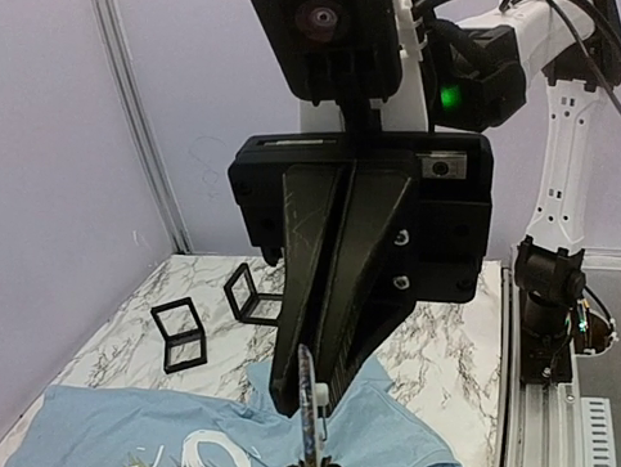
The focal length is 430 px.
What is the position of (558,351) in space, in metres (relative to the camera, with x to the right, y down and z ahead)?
(0.320, 0.148, 0.481)

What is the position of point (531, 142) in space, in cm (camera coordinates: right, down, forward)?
(34.6, -14.7, 61.2)

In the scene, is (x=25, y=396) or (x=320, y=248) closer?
(x=320, y=248)

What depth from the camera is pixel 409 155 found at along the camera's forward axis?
6.04 inches

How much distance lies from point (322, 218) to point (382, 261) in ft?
0.078

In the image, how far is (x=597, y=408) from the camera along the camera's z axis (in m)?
0.405

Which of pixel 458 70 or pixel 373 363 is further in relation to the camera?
pixel 373 363

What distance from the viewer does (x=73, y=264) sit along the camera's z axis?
732mm

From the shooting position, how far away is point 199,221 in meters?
0.970

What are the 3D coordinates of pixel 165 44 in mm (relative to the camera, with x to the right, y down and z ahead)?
(-284, -374, 769)

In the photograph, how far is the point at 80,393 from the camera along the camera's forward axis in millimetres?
602

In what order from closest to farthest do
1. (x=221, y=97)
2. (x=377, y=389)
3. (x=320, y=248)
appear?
(x=320, y=248) → (x=377, y=389) → (x=221, y=97)

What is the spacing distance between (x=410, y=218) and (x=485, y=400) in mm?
415

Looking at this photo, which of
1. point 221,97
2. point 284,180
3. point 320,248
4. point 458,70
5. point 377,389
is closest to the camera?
point 320,248

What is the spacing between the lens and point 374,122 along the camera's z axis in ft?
0.571

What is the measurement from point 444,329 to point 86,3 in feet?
2.929

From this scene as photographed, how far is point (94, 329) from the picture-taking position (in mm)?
760

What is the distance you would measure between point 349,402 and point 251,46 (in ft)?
1.953

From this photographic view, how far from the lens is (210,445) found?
482 mm

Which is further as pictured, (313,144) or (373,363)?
(373,363)

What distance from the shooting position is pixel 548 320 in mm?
492

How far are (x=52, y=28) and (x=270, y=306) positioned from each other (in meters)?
0.659

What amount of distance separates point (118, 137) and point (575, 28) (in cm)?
82.7
